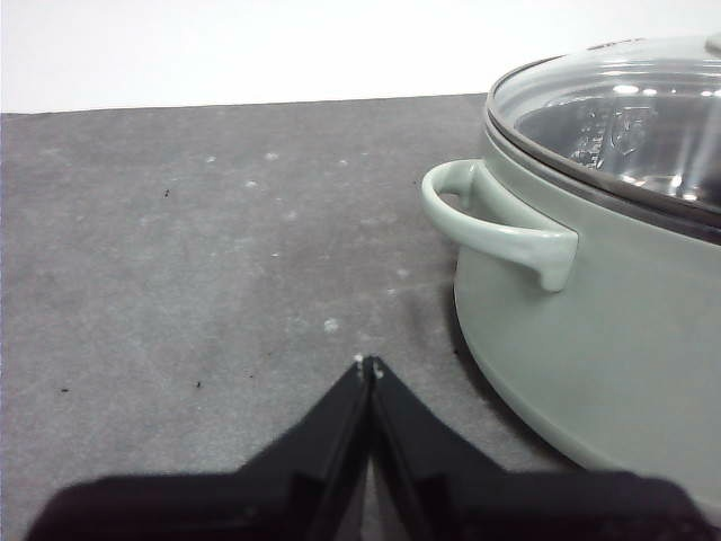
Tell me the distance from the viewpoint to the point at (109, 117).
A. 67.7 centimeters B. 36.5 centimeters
A. 67.7 centimeters
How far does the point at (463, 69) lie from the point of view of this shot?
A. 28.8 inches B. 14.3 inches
A. 28.8 inches
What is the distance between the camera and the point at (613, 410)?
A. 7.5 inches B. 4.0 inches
A. 7.5 inches
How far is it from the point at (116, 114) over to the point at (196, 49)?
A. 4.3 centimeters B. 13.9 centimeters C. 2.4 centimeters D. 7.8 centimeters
B. 13.9 centimeters
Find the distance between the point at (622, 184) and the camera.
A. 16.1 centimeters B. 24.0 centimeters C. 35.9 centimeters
A. 16.1 centimeters
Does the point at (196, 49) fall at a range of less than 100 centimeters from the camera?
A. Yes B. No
A. Yes
